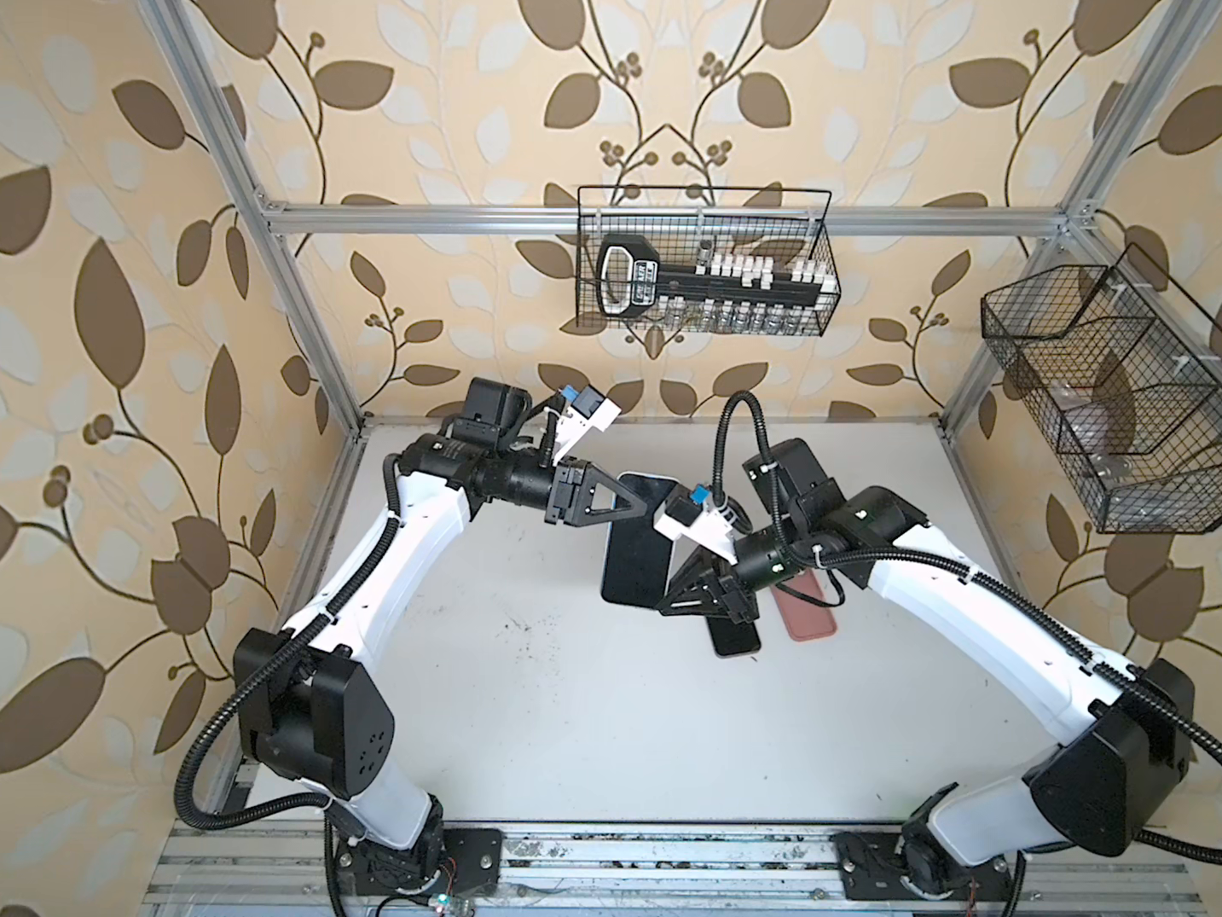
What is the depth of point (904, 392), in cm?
120.6
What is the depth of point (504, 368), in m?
1.169
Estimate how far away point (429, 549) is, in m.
0.535
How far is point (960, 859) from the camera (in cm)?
62.2
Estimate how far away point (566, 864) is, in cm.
76.4
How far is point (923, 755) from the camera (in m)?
0.843
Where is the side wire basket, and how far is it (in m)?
(1081, 350), 0.878 m
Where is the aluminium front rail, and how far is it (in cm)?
(715, 877), 74.8 cm
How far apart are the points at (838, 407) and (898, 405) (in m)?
0.115
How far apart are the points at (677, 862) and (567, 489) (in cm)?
49.3
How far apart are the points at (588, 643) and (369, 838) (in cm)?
39.4
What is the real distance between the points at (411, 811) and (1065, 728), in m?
0.576
